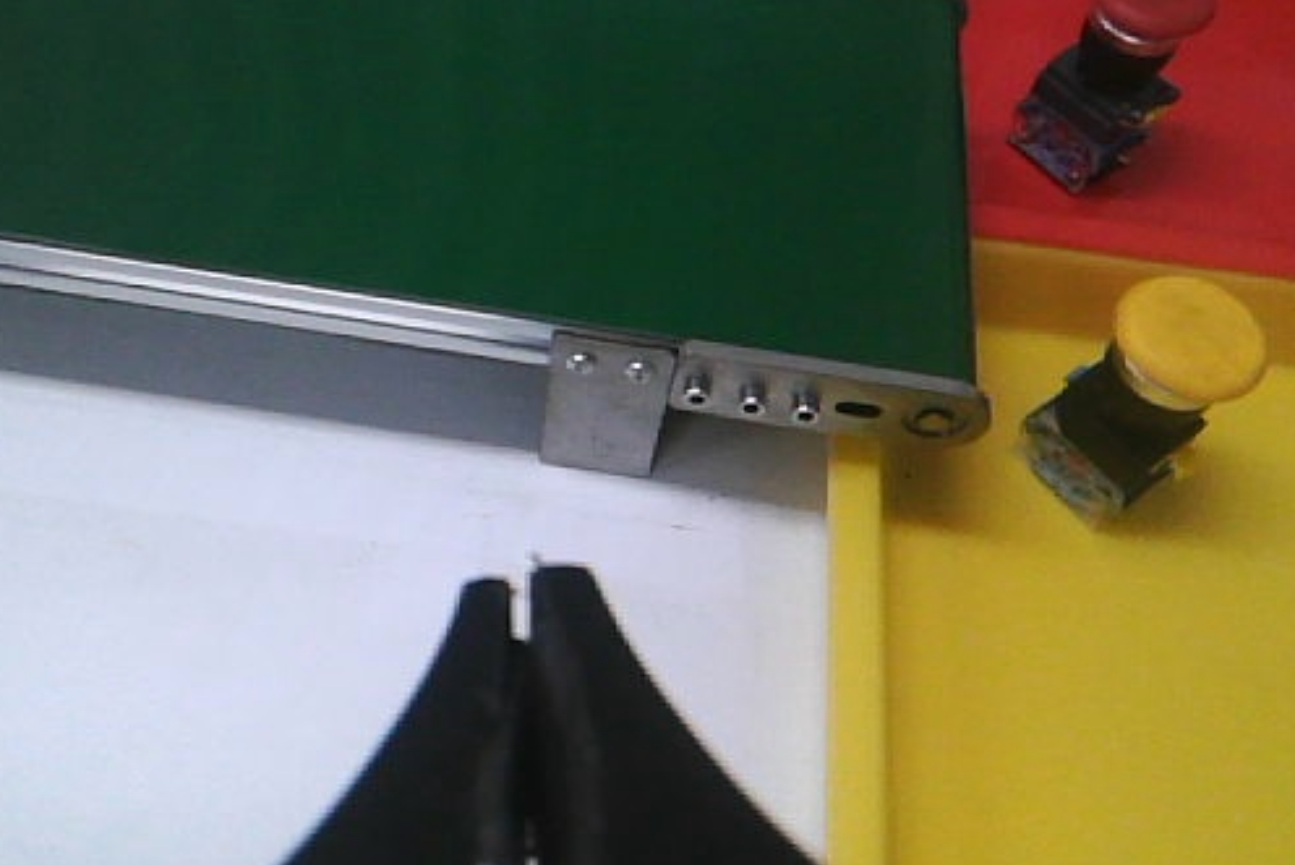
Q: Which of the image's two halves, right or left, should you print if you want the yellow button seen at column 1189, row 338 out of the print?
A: Left
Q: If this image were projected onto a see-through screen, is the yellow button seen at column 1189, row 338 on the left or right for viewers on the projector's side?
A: Right
